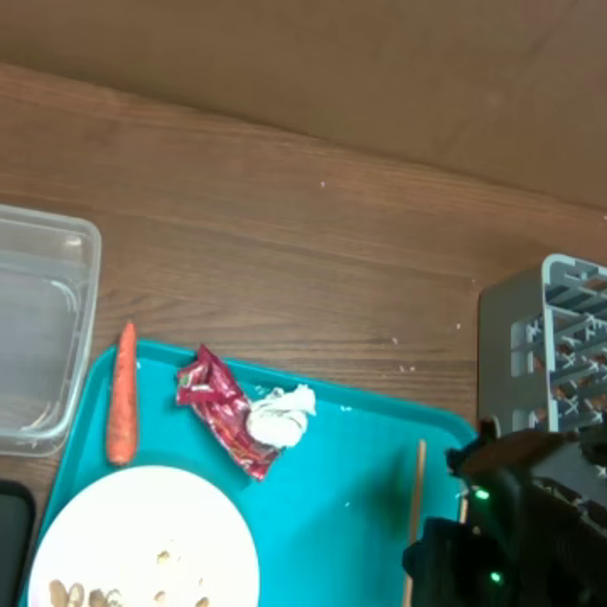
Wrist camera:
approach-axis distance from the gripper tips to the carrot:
31 cm
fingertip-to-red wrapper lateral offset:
left: 4 cm
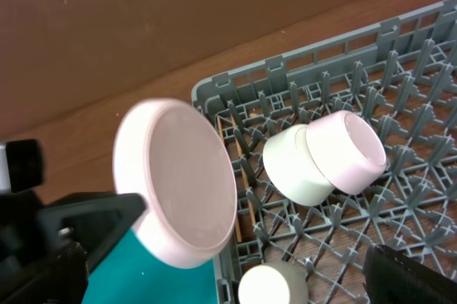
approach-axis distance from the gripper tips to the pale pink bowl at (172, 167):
17 cm
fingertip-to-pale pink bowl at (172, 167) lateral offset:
left: 5 cm
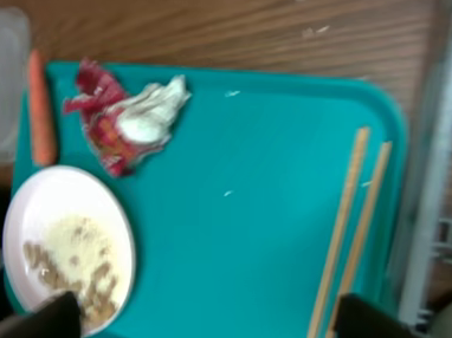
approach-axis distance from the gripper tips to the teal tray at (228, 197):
25 cm
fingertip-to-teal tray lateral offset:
right: 2 cm
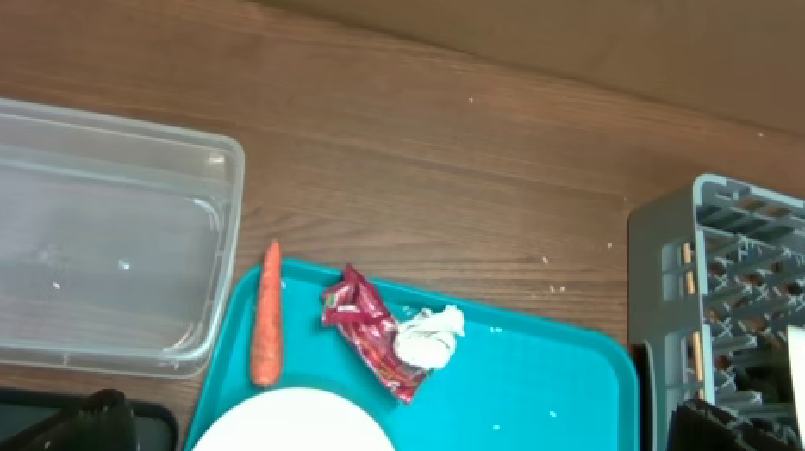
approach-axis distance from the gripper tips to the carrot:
31 cm
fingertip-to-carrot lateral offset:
left: 12 cm
